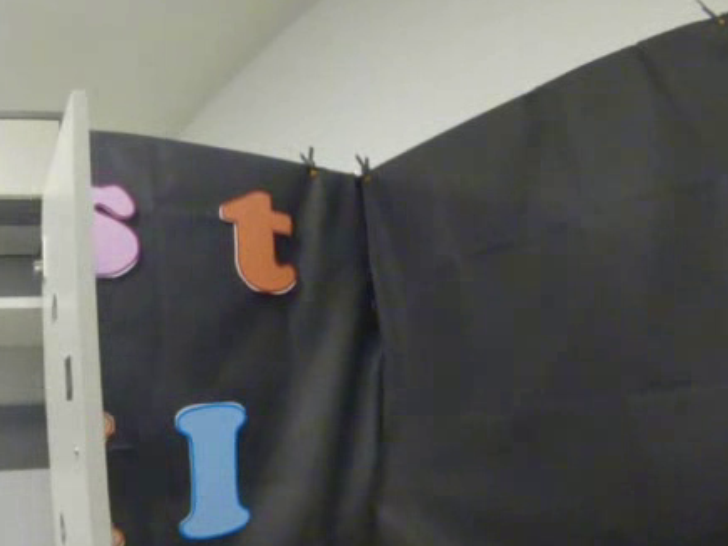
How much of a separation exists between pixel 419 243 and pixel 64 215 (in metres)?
1.085

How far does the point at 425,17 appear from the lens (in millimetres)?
1666

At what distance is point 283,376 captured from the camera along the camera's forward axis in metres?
1.187

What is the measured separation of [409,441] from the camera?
1257mm

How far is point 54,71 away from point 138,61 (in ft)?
1.295

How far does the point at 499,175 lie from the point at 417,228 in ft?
0.940

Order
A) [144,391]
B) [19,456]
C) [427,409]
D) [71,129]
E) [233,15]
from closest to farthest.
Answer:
[71,129] < [19,456] < [144,391] < [427,409] < [233,15]

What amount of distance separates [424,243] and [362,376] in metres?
0.420

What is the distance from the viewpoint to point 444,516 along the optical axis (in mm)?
1121

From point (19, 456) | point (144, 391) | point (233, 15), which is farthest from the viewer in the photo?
point (233, 15)

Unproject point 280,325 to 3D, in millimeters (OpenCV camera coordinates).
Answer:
(-195, 140, 1235)

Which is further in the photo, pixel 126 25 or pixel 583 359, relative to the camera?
pixel 126 25

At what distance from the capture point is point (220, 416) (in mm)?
1028

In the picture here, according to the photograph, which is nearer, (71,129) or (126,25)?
(71,129)

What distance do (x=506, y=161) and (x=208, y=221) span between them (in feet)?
2.485

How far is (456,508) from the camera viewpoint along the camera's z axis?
111.5 cm

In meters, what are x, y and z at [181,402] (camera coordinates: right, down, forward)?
(-0.356, 0.291, 0.983)

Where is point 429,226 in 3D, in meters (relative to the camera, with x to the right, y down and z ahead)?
(0.179, -0.140, 1.428)

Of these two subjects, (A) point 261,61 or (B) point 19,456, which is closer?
(B) point 19,456

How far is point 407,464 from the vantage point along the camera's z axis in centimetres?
123.3

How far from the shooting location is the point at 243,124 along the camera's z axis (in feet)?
7.566

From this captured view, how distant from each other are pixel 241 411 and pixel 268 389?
0.308ft

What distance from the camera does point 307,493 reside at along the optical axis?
1.081m
